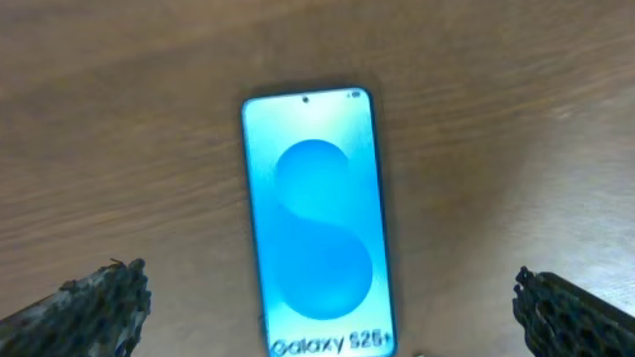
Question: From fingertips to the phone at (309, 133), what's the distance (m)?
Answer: approx. 0.146 m

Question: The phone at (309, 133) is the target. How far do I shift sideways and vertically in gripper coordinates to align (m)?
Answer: left 0.017 m, down 0.025 m

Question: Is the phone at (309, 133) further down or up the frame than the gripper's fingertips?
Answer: up

